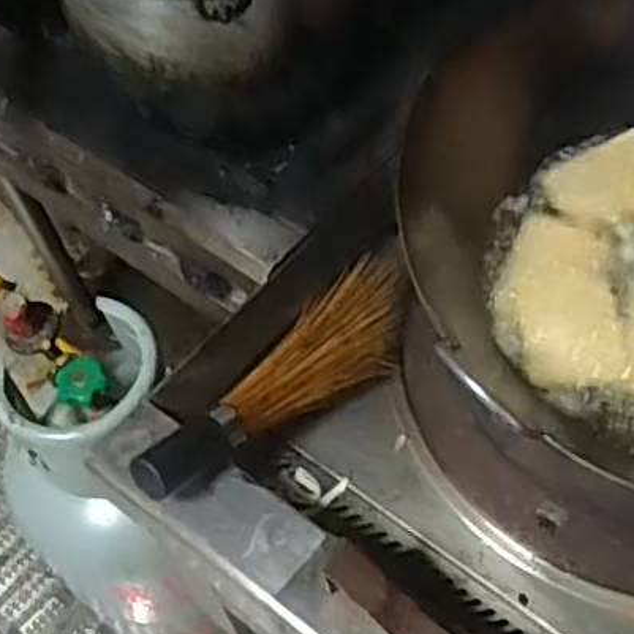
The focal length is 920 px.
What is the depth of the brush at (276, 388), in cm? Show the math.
Edges: (147, 496), (401, 268)
True span across the line of sight ≈ 30.0 cm
Apparent span = sqrt((401 - 147)^2 + (496 - 268)^2) = 341 px
Distance = focal length * true span / apparent span = 920 * 30.0 / 341 = 80.9 cm
